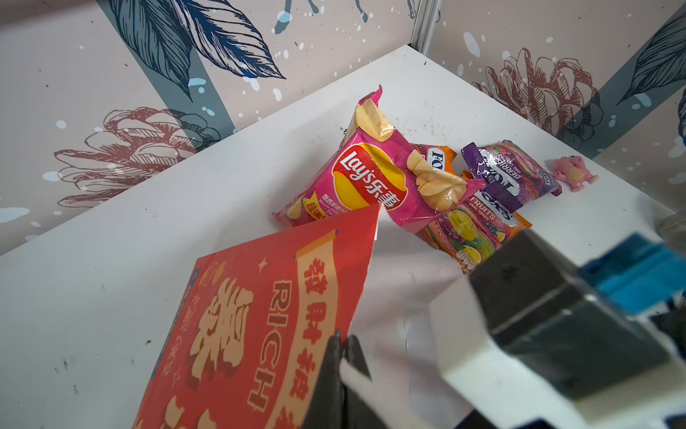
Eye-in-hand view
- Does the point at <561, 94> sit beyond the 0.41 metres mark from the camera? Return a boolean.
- true
